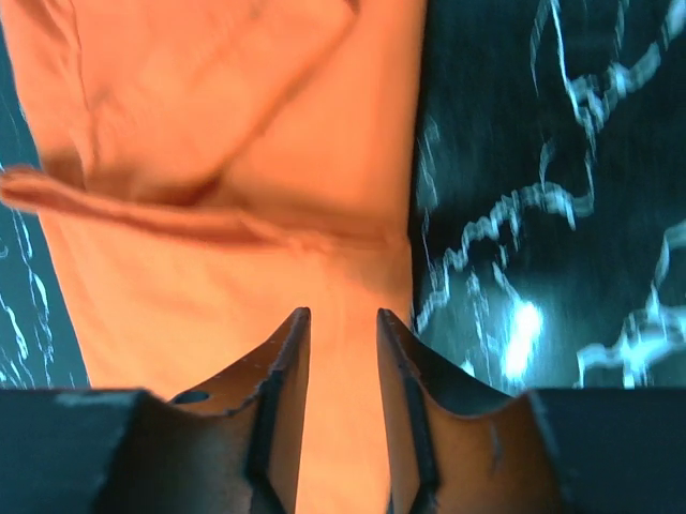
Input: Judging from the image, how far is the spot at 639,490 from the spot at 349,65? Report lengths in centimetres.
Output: 14.5cm.
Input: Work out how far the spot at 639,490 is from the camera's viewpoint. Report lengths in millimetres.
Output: 30mm.
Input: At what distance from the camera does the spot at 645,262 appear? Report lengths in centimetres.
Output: 13.4cm.
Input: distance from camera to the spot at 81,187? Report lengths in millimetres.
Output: 224mm.
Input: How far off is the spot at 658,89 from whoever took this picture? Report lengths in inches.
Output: 4.6in.
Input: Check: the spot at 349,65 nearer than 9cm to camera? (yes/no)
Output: No.
